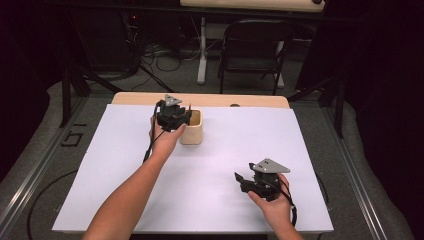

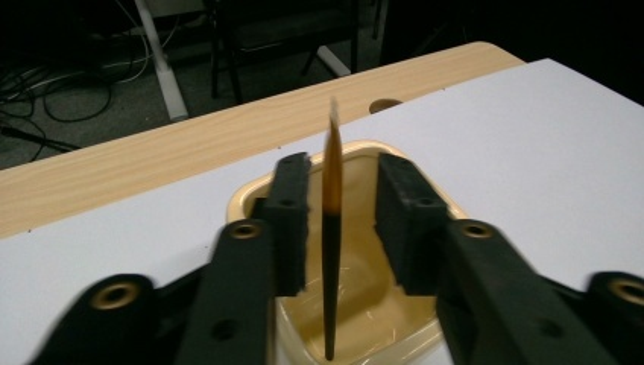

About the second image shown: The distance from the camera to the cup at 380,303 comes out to 20.5 cm.
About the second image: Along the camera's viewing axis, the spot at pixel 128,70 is 151.4 cm out.
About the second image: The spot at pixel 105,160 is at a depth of 31.3 cm.
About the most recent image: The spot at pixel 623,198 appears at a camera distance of 28.2 cm.
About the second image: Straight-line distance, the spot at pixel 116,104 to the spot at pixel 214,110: 41.6 cm.
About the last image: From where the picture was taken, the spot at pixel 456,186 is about 28.2 cm away.
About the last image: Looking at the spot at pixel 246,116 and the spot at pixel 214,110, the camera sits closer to the spot at pixel 246,116.
